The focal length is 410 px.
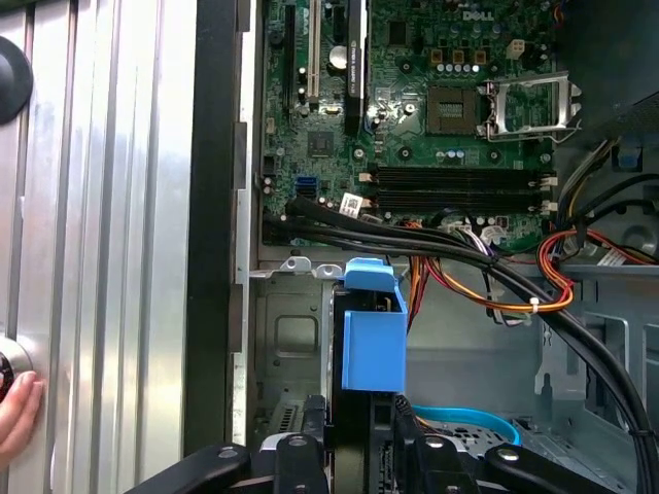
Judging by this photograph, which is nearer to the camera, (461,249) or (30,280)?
(461,249)

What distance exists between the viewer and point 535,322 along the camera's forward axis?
0.31 meters

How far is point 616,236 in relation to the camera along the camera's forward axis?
0.35m

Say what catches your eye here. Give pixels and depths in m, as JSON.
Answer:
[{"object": "disk", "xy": [360, 437], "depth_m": 0.132}]

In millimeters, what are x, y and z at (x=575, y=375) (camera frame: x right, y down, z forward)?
(179, 90, 293)

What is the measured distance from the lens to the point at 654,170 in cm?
34.9

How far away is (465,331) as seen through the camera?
35.5 cm

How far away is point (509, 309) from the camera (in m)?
0.26

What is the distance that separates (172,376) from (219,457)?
0.926ft

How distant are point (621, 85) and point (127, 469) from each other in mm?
489

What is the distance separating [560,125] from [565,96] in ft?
0.08

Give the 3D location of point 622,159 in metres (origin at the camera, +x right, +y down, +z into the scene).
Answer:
(0.254, -0.080, 0.349)

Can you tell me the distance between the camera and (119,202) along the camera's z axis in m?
0.36

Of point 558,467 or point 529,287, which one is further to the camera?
point 529,287

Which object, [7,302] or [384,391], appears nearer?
[384,391]

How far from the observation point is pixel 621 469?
256 mm

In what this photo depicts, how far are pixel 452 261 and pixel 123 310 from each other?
291 millimetres

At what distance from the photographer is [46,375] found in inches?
13.95
